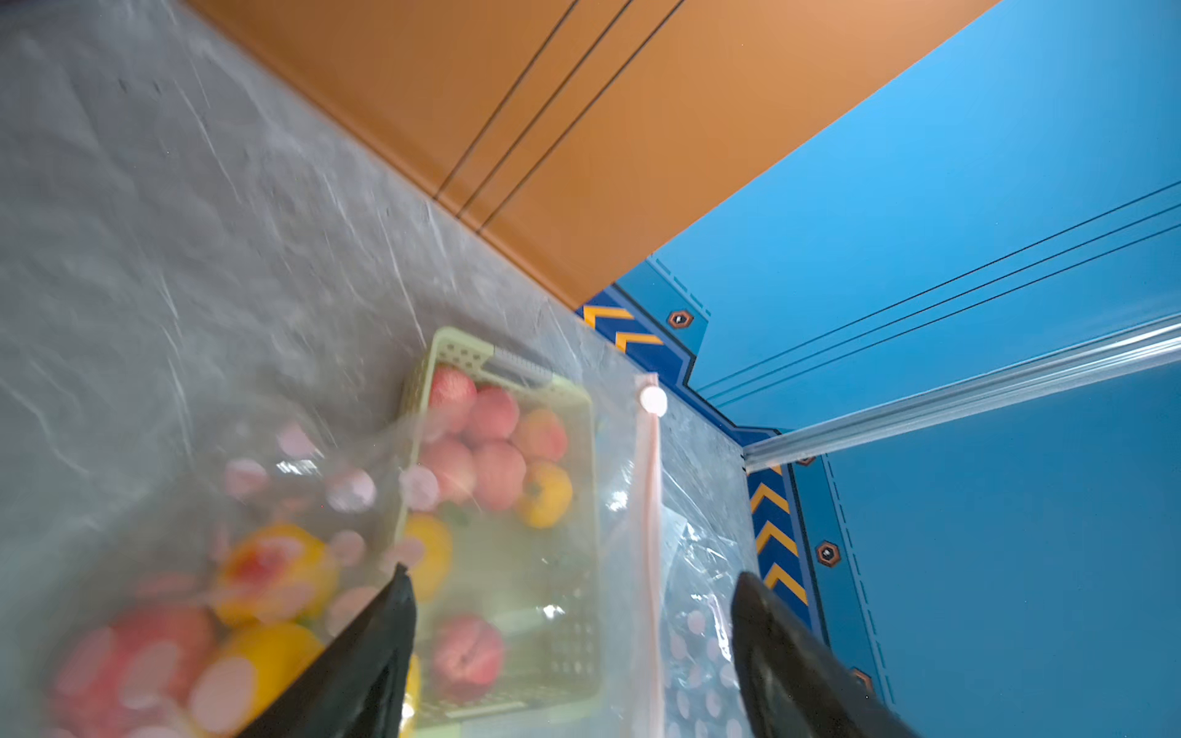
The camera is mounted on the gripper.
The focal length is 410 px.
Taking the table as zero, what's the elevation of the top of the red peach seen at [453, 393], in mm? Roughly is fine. 63 millimeters
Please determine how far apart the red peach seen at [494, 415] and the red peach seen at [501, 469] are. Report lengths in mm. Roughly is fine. 54 millimeters
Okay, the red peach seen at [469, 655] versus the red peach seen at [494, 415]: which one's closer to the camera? the red peach seen at [469, 655]
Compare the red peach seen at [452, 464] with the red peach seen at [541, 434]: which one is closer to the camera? the red peach seen at [452, 464]
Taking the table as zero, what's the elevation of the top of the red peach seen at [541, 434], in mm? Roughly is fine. 62 millimeters
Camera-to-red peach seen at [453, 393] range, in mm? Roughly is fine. 400 millimeters
